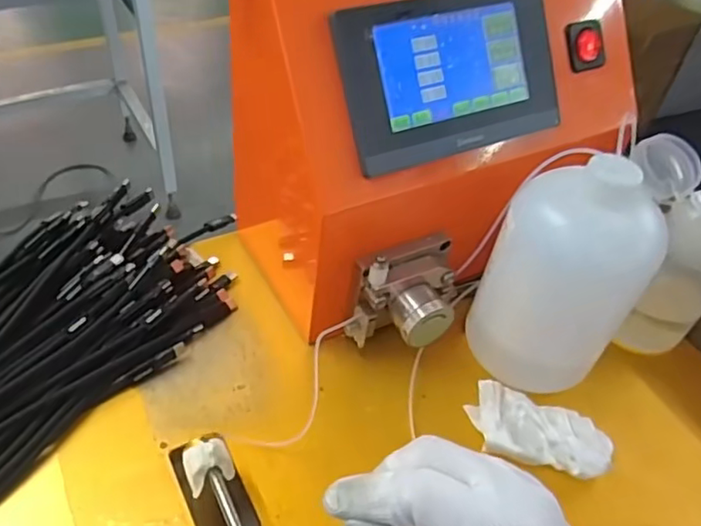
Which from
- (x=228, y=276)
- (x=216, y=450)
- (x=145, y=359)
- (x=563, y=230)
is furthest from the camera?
(x=228, y=276)

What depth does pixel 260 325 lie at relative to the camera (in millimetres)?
401

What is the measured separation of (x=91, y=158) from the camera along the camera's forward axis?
160.8cm

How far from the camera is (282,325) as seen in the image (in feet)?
1.320

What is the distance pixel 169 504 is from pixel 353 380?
126 mm

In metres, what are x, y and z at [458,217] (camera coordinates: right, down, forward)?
(0.066, -0.028, 0.387)

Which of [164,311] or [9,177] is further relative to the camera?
[9,177]

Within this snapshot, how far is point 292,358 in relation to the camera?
0.385m

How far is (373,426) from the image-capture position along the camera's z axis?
1.171 ft

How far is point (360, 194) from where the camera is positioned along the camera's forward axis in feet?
1.070

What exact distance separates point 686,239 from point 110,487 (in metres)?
0.358

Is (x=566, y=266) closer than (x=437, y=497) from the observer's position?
No

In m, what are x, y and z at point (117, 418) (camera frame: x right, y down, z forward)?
(-0.132, 0.088, 0.341)

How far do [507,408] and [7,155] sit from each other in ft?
5.079

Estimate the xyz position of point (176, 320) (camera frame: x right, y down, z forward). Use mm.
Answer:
(-109, 36, 378)

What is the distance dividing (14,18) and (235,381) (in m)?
2.248

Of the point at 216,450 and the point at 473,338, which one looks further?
the point at 473,338

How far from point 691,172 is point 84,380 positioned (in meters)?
0.390

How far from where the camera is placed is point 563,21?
1.264 ft

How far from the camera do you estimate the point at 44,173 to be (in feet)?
5.168

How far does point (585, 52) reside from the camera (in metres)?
0.389

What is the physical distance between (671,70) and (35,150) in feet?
5.709

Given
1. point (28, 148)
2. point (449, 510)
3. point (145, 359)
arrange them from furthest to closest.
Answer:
point (28, 148)
point (145, 359)
point (449, 510)
